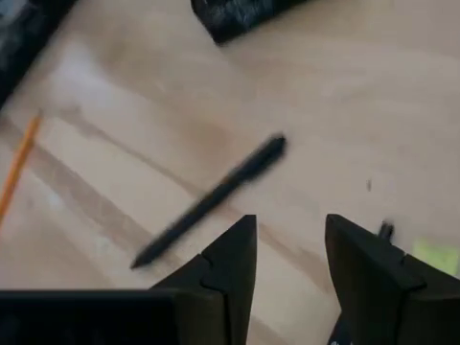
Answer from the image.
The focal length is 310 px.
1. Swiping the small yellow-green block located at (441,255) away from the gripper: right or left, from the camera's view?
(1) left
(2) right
(2)
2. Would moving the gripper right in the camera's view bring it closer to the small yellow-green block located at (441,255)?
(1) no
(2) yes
(2)
